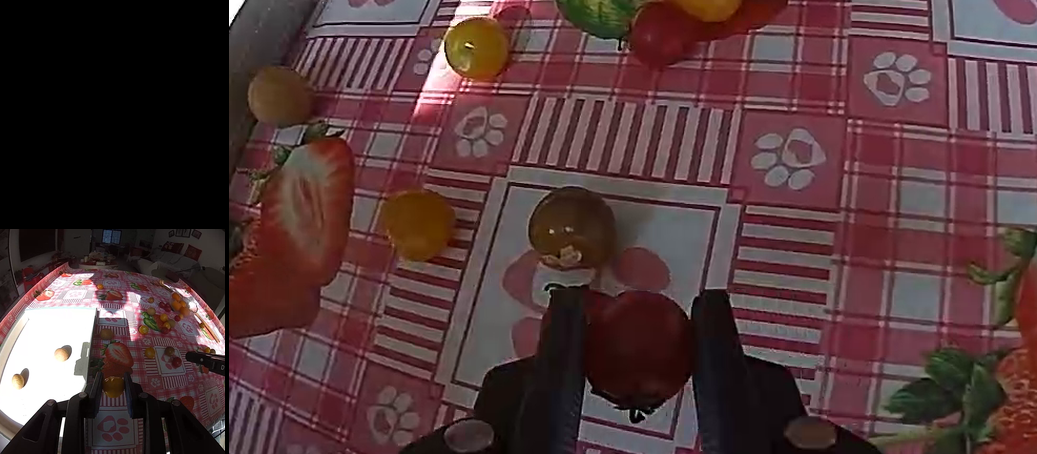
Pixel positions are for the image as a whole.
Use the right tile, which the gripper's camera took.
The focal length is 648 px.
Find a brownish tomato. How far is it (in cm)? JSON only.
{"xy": [570, 225], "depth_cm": 15.9}
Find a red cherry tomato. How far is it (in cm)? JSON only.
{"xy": [636, 347], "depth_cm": 10.5}
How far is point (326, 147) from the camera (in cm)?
22.1
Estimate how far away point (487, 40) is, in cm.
20.1
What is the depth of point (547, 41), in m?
0.213
